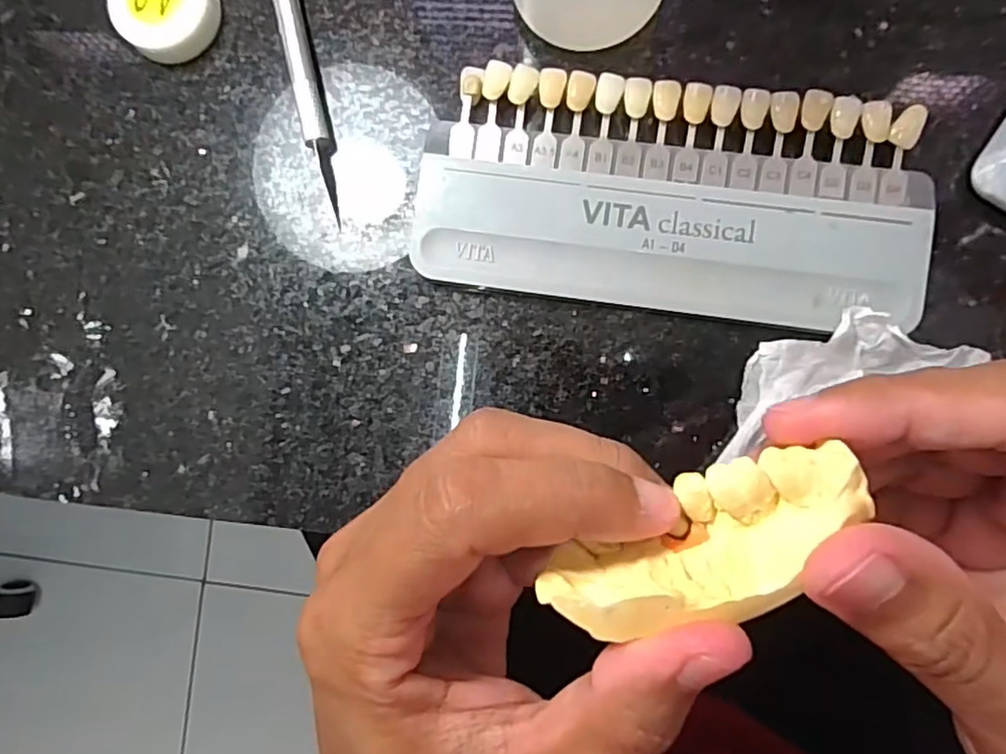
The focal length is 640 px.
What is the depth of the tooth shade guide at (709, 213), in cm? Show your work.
Edge pixels: (422, 163), (936, 226)
True span ≈ 15.4 cm
Span in the image = √((936 - 422)² + (226 - 163)²) = 518 px
Depth = focal length · true span / span in the image = 640 · 15.4 / 518 = 19.0 cm
